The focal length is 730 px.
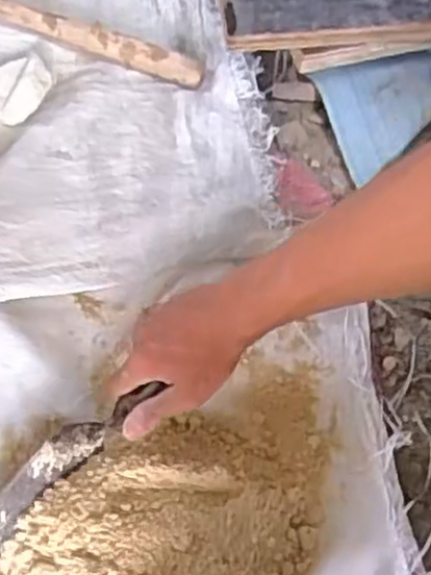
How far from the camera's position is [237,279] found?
0.512 meters

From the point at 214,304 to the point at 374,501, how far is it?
22.8 centimetres

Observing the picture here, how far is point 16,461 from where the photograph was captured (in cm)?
59.3

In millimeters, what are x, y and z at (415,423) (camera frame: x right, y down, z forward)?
(171, 118, 640)

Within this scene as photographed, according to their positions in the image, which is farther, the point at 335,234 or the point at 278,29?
the point at 278,29

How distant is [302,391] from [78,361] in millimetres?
197

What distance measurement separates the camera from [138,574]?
533 mm

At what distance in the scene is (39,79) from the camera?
2.328ft

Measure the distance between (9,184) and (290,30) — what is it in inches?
10.62

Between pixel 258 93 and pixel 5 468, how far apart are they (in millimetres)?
416

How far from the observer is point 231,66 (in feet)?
2.430

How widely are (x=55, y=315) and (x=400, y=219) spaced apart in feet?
1.120

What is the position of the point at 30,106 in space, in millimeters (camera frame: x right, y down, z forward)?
(-174, -165, 707)

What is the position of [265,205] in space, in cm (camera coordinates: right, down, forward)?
(4.2, -6.8, 67.6)

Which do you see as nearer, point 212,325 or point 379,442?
point 212,325

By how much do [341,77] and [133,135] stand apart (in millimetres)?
198

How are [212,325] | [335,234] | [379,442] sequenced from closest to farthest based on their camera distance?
[335,234] < [212,325] < [379,442]

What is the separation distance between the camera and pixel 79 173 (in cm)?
68.7

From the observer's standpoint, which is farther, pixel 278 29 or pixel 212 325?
pixel 278 29

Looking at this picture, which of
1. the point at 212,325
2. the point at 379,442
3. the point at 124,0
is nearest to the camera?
the point at 212,325

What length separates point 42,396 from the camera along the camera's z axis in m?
0.607

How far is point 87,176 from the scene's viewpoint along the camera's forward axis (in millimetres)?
687

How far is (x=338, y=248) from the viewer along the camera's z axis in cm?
44.3
